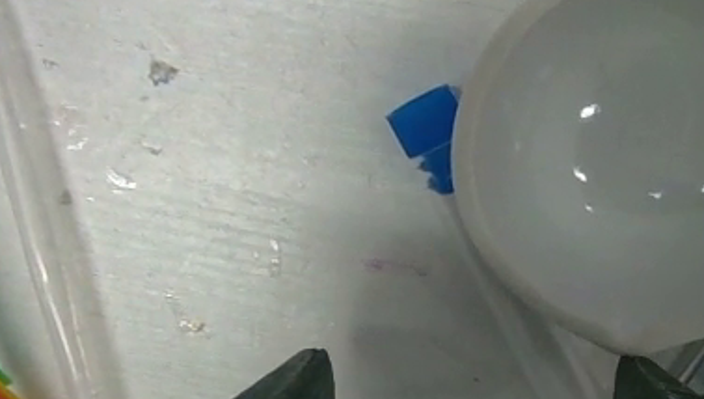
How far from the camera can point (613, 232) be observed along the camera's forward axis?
13.4 cm

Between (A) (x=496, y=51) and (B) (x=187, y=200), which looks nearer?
(A) (x=496, y=51)

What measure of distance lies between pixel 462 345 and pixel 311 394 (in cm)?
4.4

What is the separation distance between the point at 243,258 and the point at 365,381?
3.5cm

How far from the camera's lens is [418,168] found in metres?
0.15

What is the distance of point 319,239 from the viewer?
16.1cm

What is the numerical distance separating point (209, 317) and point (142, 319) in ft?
0.04

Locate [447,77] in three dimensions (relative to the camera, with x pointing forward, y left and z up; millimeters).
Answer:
(150, -18, 22)

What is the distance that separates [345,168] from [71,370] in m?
0.07

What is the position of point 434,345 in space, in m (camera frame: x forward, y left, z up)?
(0.162, -0.017, -0.030)

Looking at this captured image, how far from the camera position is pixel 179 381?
0.566 feet

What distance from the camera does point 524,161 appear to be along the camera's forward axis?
5.26 inches

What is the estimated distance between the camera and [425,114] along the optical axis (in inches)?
5.68

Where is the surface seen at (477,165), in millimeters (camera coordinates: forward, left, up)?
(132, -21, 6)

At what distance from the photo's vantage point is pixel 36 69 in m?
0.16

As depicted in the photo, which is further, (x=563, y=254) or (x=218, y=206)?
(x=218, y=206)

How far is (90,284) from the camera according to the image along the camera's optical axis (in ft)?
0.56

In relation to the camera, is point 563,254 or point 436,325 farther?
point 436,325

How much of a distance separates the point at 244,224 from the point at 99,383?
0.155ft

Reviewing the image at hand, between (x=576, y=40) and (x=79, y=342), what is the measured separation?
0.378 feet

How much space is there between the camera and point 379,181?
15.6cm
